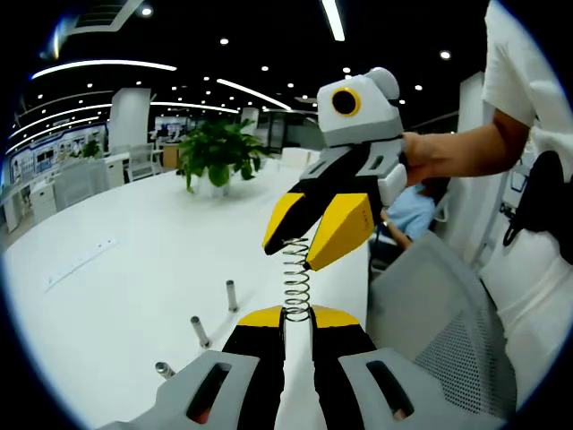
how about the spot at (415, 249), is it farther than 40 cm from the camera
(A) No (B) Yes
(A) No
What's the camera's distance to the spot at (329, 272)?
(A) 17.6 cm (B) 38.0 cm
(B) 38.0 cm
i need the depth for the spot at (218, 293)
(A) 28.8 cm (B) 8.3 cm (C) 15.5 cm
(A) 28.8 cm
